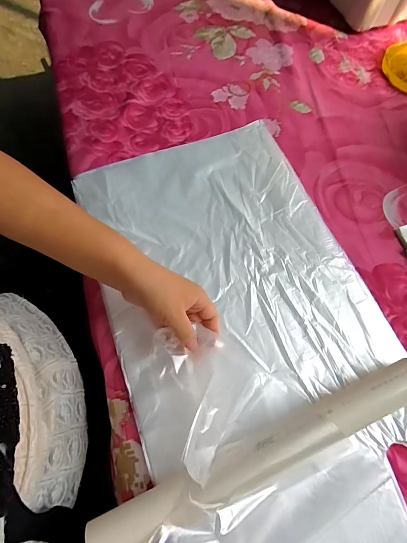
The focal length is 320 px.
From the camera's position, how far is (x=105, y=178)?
457 mm

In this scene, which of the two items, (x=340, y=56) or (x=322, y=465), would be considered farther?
(x=340, y=56)

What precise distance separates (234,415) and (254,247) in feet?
0.678

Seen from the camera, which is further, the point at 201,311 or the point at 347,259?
the point at 347,259

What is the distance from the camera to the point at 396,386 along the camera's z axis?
1.125ft

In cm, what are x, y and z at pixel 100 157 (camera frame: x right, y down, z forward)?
(-15.9, -17.9, 48.6)

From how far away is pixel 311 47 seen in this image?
57.6 centimetres

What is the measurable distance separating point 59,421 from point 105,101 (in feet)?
1.573

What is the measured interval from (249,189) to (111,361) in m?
0.295

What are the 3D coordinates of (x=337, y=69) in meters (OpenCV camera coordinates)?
(0.241, -0.365, 0.560)

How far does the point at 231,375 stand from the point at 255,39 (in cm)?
59.7

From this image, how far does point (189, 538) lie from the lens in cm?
28.9

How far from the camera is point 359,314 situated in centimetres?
40.5

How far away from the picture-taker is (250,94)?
1.758 feet

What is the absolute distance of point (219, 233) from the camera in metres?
0.438

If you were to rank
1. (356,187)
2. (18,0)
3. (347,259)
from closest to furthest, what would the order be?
(347,259) < (356,187) < (18,0)

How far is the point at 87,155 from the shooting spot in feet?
1.591

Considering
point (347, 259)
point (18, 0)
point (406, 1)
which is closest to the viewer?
point (347, 259)

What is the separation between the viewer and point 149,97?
1.744 ft

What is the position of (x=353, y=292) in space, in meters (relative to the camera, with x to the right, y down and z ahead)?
(0.189, 0.024, 0.412)

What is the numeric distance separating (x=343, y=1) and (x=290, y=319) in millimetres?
648

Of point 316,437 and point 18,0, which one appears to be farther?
point 18,0

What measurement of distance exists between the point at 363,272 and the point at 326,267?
5.1cm
